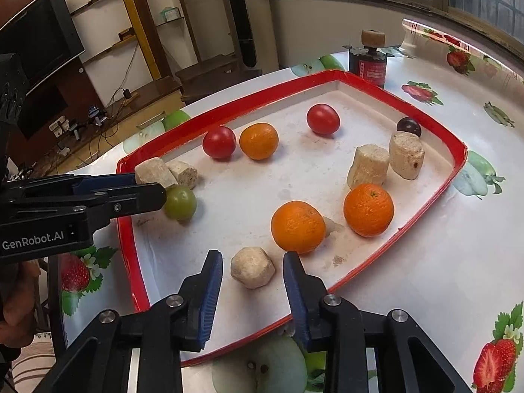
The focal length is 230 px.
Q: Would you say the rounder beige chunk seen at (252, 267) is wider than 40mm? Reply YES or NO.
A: NO
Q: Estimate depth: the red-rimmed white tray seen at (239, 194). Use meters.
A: About 0.193m from the camera.
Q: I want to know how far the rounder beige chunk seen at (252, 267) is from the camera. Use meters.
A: It's 0.132m away.
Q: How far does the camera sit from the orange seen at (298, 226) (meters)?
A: It's roughly 0.133m from the lens.
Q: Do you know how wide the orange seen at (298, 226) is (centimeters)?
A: Close to 3.3cm.
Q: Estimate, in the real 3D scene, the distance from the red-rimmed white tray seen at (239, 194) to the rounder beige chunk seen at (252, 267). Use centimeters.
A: Approximately 7.5cm.
